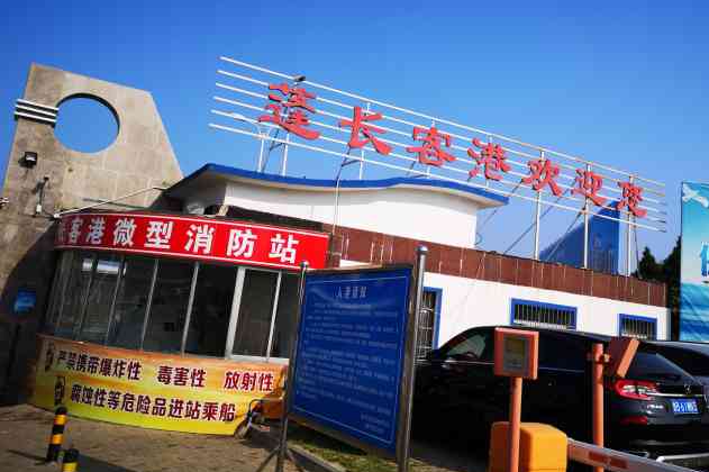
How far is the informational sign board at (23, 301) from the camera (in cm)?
839.1
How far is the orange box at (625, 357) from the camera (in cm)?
375.0
